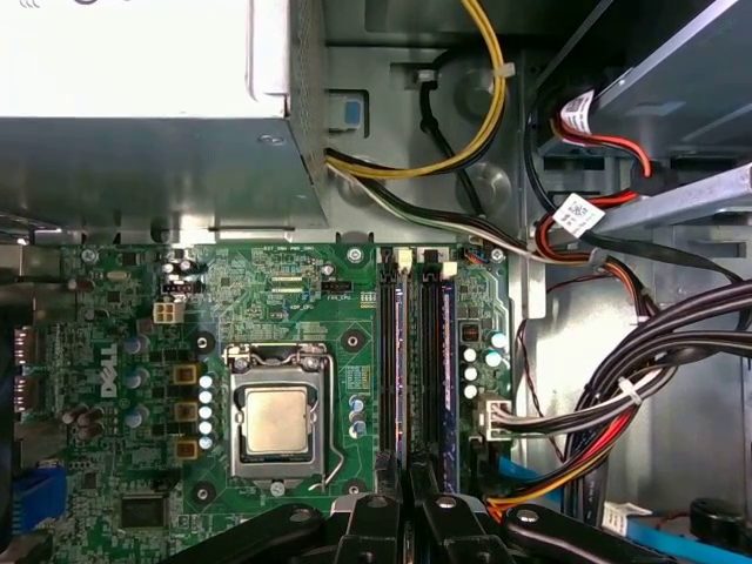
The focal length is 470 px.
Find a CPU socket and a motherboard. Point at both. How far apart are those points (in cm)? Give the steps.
CPU socket: pixel (280, 393), depth ≈ 22.8 cm
Motherboard: pixel (217, 384), depth ≈ 23.1 cm
Difference in the image plane ≈ 3.2 cm
Depth difference = 23.1 - 22.8 = 0.3 cm
Total distance = √(difference in the image plane² + depth difference²) = √(3.2² + 0.3²) = 3.2 cm
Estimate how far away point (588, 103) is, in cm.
18.1
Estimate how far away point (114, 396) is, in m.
0.231
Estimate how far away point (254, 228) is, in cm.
24.0
